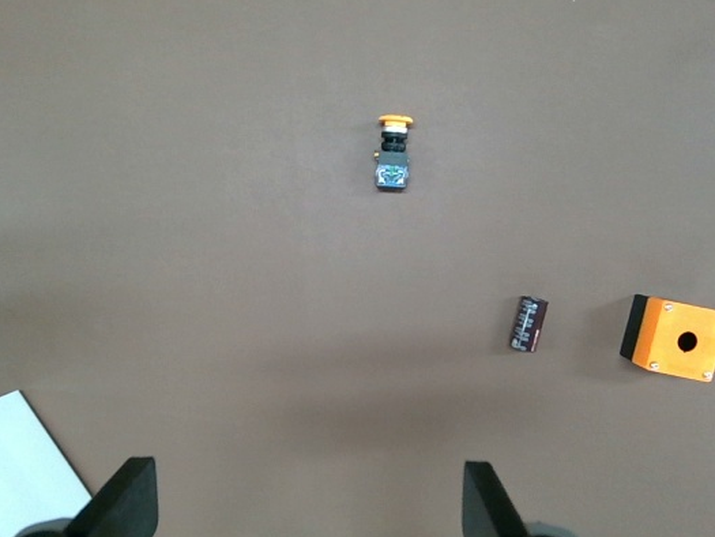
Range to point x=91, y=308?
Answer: 64.4 cm
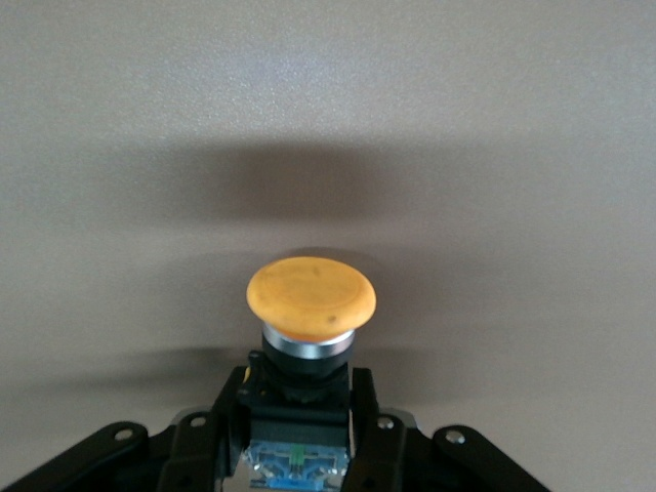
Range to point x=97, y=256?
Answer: 14.9 cm
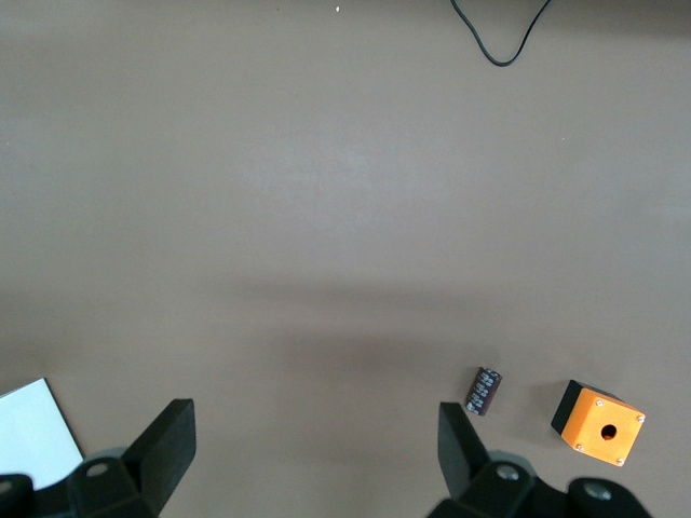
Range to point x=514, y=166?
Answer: 56.9 cm
